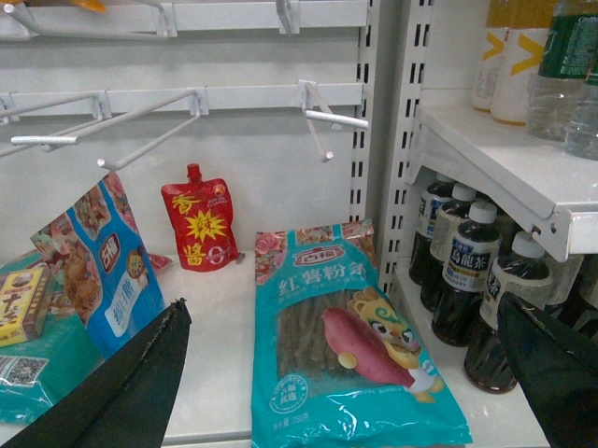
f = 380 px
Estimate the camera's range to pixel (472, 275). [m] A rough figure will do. 0.47 m or so.
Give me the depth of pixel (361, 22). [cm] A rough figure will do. Approximately 48 cm.
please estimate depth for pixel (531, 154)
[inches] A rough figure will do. Approximately 14 in.
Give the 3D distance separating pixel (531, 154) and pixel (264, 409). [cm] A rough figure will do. approx 36 cm
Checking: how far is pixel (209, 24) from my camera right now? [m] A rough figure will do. Close to 0.46 m.
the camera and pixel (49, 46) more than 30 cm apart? yes
